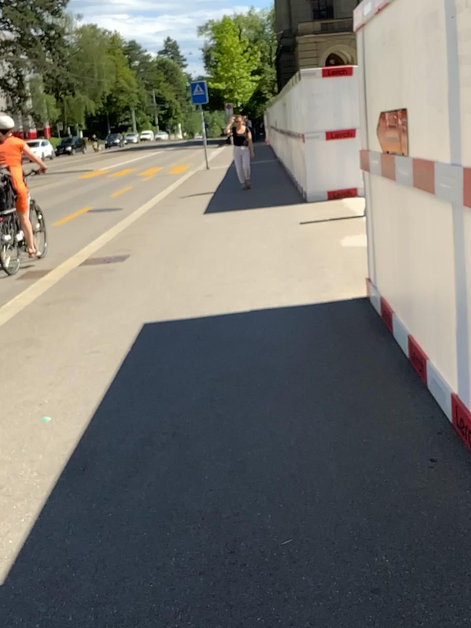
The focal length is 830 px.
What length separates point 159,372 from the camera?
190 inches

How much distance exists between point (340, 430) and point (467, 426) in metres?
0.58

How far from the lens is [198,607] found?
8.15 ft

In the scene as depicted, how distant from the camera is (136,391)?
4539 mm

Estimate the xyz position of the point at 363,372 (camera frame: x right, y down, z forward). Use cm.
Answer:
(70, 32, 452)

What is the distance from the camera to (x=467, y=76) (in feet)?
9.71

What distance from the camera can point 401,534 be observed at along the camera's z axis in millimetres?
2769

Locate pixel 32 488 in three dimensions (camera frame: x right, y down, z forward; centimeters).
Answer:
(-84, 72, 349)

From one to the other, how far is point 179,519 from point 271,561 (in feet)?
1.60

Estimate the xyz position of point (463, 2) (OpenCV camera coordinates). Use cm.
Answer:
(84, -115, 296)

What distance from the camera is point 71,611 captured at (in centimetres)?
254

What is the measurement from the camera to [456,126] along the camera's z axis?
314cm

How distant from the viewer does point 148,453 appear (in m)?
3.68

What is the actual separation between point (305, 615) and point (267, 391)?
2.00m

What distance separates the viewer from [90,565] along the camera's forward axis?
2.80 meters
